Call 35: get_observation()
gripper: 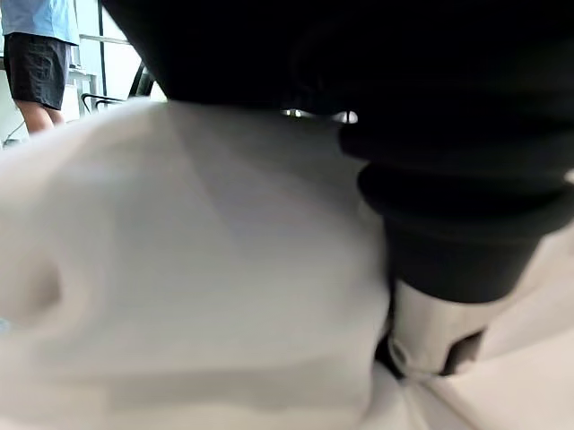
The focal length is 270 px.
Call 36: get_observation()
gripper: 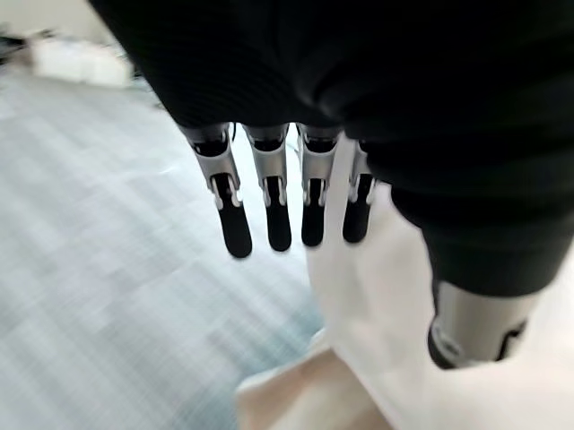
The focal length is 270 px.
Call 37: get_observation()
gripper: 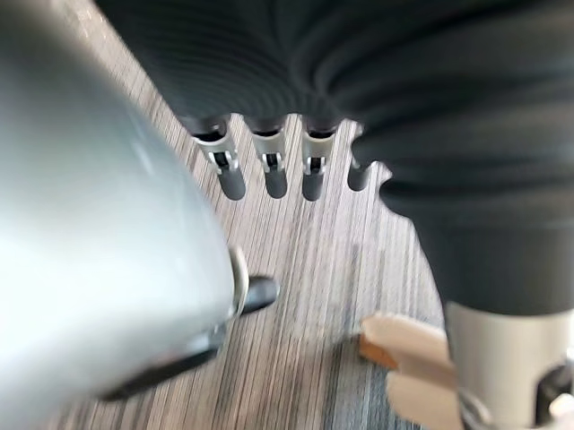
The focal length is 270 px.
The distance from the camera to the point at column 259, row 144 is 0.147 meters.
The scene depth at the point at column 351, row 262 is 0.629 meters.
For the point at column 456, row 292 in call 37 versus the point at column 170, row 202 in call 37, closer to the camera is the point at column 456, row 292 in call 37.
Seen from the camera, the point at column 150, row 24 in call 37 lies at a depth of 0.063 meters.
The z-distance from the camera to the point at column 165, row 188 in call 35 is 0.077 meters.
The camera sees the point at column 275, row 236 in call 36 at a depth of 0.169 meters.
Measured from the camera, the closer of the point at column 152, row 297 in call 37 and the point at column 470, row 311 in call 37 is the point at column 470, row 311 in call 37.
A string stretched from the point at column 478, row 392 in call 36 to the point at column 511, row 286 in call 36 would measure 0.175 meters.
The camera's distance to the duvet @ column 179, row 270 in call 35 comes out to 0.072 meters.
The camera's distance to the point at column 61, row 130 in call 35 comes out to 0.079 meters.
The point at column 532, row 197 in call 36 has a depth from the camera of 0.057 meters.
